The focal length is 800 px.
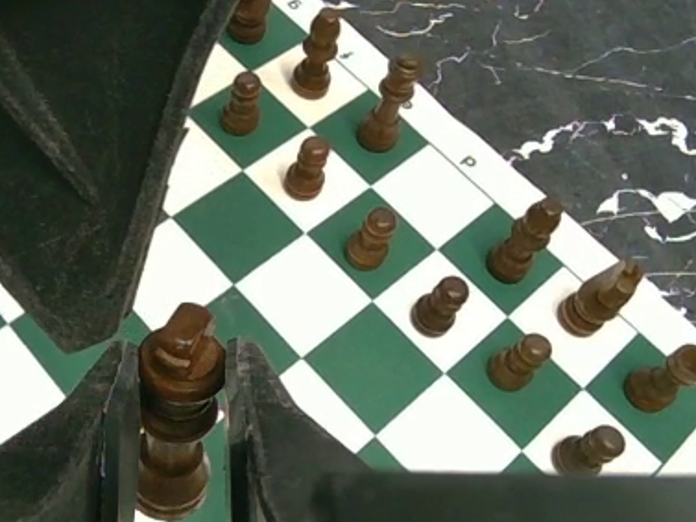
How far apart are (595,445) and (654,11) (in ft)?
0.83

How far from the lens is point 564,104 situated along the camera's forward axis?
382 mm

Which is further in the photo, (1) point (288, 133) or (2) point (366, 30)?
(2) point (366, 30)

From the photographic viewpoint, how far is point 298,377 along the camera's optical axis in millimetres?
282

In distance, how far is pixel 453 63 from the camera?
378mm

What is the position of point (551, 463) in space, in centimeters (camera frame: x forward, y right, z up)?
(29.1, 6.9, -7.1)

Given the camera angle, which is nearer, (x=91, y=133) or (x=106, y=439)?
(x=106, y=439)

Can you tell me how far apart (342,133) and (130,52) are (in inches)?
8.90

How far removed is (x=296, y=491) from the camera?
7.8 cm

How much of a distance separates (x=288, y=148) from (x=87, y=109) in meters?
0.21

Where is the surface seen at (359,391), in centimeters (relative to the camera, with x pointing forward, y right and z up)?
(28.6, 0.3, -4.6)

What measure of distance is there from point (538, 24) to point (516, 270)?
0.490 feet

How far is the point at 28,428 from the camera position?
0.10 metres

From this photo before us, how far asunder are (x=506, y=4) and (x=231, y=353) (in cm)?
32.1

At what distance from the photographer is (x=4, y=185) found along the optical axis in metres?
0.12

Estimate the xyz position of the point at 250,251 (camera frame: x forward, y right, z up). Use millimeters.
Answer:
(302, -38, 4)

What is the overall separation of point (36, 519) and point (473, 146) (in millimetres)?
310

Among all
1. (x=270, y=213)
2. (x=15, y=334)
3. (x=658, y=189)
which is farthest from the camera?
(x=658, y=189)

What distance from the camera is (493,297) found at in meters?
0.32

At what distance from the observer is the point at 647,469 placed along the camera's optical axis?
0.984 feet

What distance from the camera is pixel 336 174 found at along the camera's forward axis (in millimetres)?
329

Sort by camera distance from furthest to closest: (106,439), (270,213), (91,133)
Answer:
1. (270,213)
2. (91,133)
3. (106,439)
